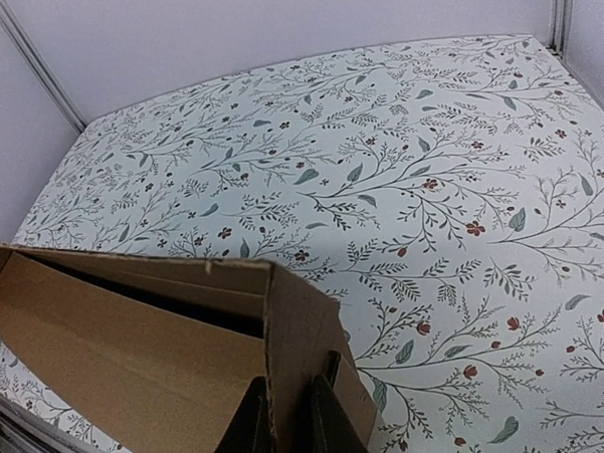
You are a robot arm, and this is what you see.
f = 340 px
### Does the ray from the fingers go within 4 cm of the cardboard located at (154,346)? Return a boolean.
False

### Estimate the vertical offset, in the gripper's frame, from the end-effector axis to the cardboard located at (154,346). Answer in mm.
You'd move 23 mm down.

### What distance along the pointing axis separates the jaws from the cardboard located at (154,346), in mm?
About 37 mm, forward only.

